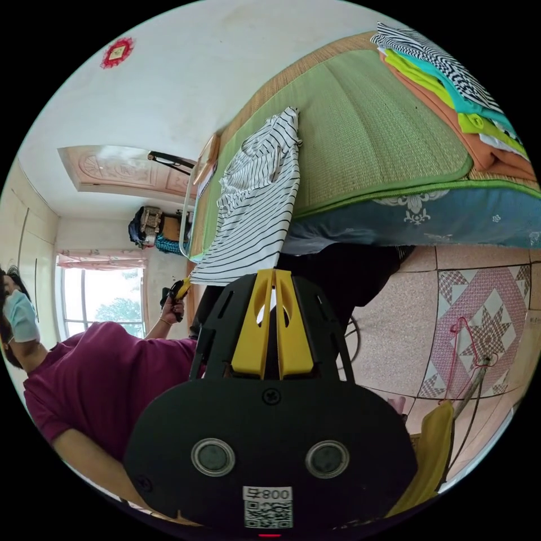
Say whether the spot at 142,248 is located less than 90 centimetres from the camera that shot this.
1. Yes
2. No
2
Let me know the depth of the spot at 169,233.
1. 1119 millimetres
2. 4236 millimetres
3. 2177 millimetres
3
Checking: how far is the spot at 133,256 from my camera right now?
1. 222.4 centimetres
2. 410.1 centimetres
1
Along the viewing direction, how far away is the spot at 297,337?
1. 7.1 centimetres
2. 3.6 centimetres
1
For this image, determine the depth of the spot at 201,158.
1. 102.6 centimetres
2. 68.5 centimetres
1
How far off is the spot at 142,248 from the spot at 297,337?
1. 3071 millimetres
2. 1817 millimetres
1
